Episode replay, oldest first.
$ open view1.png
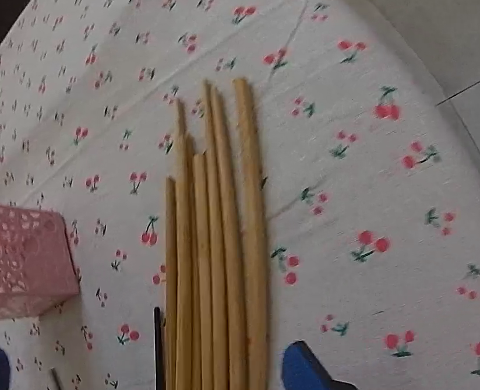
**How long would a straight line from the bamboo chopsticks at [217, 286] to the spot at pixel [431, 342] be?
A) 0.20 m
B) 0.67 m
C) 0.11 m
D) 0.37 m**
C) 0.11 m

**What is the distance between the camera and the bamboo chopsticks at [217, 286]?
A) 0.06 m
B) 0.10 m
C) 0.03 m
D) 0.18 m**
D) 0.18 m

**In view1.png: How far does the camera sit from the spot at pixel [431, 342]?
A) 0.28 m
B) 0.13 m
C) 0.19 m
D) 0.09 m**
B) 0.13 m

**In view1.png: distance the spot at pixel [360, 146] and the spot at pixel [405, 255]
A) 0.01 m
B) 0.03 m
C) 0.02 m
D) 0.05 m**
D) 0.05 m

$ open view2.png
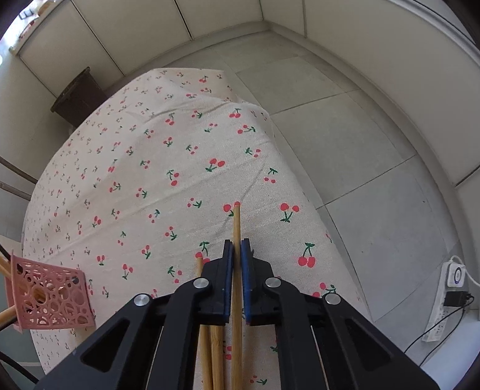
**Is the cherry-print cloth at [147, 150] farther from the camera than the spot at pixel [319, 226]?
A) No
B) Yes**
B) Yes

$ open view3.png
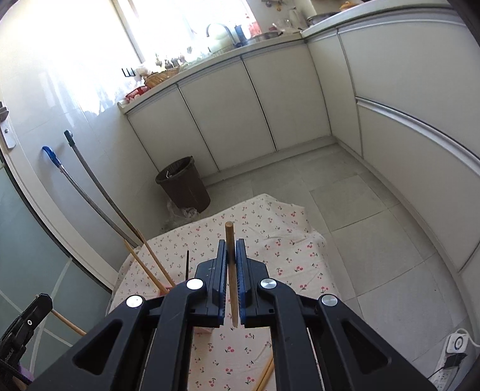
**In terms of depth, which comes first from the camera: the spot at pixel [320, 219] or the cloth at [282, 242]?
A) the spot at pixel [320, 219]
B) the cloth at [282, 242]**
B) the cloth at [282, 242]

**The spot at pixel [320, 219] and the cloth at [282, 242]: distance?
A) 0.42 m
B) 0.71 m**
A) 0.42 m

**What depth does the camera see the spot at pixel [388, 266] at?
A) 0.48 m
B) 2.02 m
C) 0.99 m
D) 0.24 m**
A) 0.48 m

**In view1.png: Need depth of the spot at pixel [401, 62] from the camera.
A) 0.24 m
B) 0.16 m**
B) 0.16 m

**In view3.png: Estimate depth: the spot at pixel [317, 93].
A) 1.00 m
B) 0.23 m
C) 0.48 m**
A) 1.00 m

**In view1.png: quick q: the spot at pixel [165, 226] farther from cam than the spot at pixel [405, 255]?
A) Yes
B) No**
A) Yes

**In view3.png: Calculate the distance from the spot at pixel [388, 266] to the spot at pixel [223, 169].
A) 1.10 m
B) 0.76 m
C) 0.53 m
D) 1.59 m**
A) 1.10 m

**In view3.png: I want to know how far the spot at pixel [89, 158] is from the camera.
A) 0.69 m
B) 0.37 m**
A) 0.69 m

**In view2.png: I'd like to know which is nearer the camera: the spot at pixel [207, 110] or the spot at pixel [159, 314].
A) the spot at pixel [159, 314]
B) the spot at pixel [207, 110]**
A) the spot at pixel [159, 314]

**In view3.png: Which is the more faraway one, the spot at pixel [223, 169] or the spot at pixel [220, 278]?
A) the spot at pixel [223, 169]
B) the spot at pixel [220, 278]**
A) the spot at pixel [223, 169]

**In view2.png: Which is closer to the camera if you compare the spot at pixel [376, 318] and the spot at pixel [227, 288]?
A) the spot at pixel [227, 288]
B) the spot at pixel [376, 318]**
A) the spot at pixel [227, 288]

